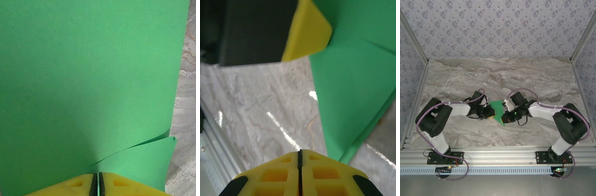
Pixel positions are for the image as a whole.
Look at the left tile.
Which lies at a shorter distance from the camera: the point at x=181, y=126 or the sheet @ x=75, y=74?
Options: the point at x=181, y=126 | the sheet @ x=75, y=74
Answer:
the sheet @ x=75, y=74
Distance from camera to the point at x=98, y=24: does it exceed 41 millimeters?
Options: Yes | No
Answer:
Yes
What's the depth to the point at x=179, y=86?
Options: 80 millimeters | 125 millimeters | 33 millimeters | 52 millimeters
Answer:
125 millimeters
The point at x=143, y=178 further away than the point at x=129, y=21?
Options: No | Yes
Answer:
Yes
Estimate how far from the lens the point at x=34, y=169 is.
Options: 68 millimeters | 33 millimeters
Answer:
68 millimeters
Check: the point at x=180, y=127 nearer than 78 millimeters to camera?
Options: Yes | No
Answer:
No
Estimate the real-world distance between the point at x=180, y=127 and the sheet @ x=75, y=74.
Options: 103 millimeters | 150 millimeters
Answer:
103 millimeters
